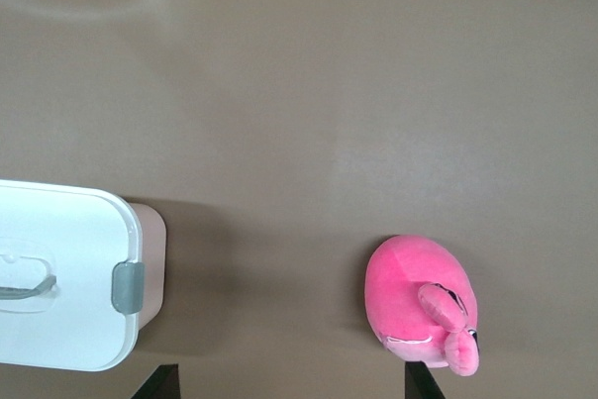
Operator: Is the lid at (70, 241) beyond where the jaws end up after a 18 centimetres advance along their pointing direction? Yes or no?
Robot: yes
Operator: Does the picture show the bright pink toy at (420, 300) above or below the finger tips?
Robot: above
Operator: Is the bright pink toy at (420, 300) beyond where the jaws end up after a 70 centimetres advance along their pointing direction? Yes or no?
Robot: no
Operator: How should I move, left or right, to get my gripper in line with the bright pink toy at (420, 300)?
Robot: right
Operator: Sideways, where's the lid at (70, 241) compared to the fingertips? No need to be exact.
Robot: left 0.29 metres
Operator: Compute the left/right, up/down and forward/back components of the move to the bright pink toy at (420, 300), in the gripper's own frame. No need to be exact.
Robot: right 0.13 metres, then down 0.05 metres, then forward 0.27 metres
